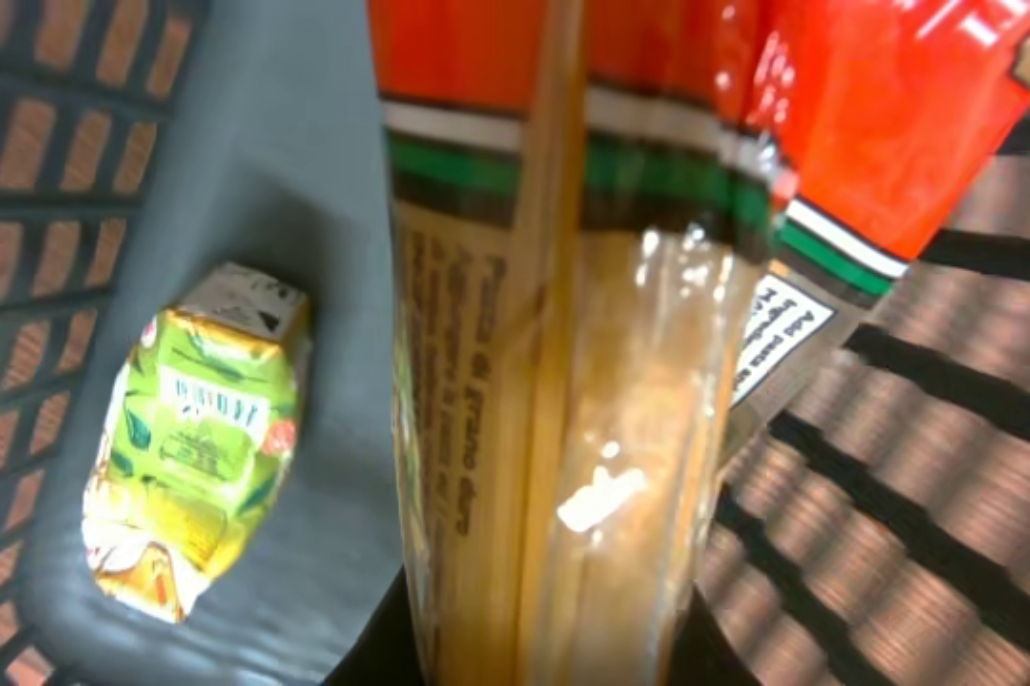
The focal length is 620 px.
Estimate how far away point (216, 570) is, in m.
0.232
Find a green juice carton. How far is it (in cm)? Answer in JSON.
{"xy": [199, 439], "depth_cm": 22.0}
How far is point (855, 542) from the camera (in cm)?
16.8
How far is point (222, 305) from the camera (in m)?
0.217
